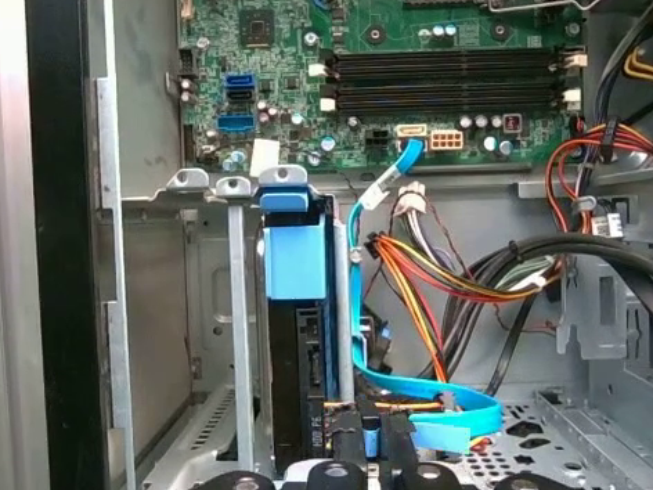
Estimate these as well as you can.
From the lens, point column 465, row 238 is about 34.6 cm away.
The distance of point column 382, row 352 from the disk seen at column 300, row 339 is about 13.8 cm.
In this image, the depth of the disk seen at column 300, row 339 is roughly 20.2 cm.
The metal drive cage seen at column 215, row 313 sits 35.6 cm from the camera.
